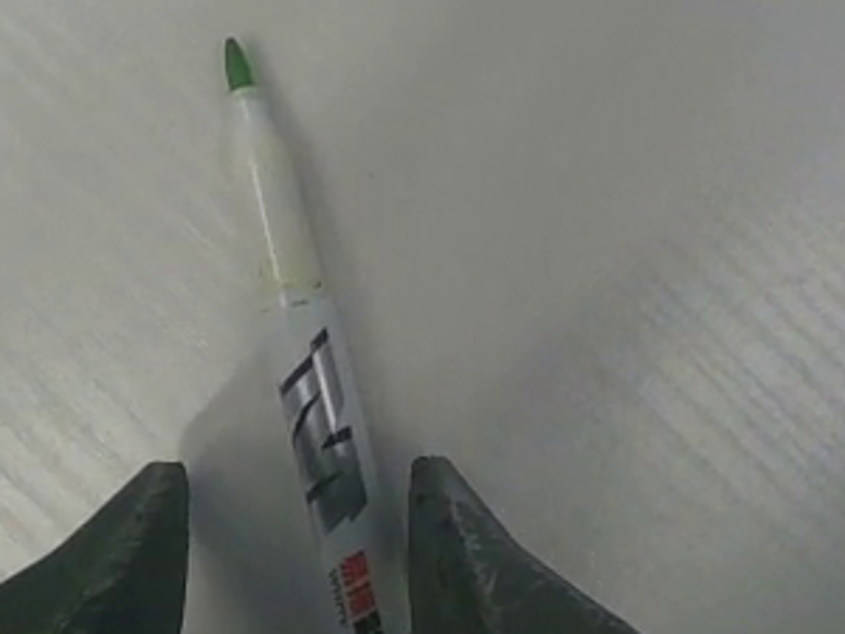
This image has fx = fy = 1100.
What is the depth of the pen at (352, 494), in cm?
14.5
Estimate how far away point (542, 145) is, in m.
0.148
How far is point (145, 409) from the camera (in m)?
0.152
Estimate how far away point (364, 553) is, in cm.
14.9
